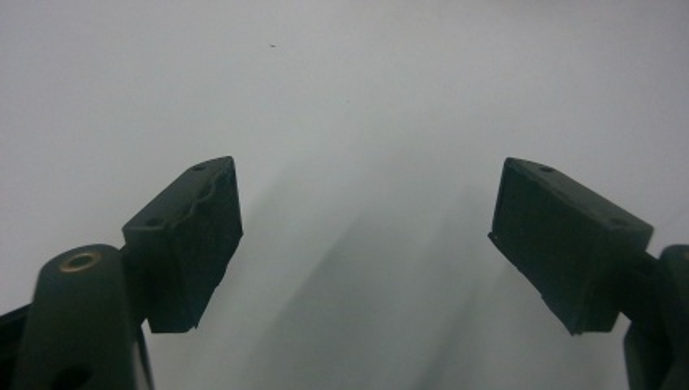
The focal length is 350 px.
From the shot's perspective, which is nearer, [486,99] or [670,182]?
[670,182]

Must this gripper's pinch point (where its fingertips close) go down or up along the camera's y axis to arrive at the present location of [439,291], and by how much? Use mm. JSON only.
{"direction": "down", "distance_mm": 35}

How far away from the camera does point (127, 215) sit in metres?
0.147

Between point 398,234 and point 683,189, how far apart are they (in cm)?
9.4

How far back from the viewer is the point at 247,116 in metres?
0.164

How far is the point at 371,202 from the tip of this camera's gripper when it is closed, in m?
0.025

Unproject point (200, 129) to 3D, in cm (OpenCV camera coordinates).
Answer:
(-6.7, -3.1, 16.5)

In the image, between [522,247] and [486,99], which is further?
[486,99]

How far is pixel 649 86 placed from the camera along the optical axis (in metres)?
0.135

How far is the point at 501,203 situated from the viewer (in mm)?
99

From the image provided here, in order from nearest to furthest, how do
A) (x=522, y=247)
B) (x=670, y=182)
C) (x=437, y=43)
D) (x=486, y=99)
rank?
(x=522, y=247)
(x=670, y=182)
(x=486, y=99)
(x=437, y=43)

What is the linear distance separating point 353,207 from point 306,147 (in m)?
0.036

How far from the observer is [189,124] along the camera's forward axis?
0.551ft

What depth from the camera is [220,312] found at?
0.395ft

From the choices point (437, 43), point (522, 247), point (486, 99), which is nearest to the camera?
point (522, 247)

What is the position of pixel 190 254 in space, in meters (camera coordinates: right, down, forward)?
(-0.033, 0.013, 0.075)

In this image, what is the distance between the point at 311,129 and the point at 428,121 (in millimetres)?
50

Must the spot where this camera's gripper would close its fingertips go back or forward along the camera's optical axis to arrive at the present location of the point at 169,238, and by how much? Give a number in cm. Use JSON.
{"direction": "back", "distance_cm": 3.9}

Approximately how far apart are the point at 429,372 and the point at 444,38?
0.144 meters

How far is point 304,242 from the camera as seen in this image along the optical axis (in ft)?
0.419

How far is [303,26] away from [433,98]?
0.087 metres

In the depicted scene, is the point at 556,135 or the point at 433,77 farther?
the point at 433,77

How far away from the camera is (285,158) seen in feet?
0.486

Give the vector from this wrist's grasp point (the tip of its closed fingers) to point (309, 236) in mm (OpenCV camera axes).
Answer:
(-17, 20, 21)

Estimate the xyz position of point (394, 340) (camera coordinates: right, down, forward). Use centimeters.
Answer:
(1.5, 4.4, 10.7)

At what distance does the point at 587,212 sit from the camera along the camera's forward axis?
0.237 ft

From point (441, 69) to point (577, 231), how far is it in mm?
106
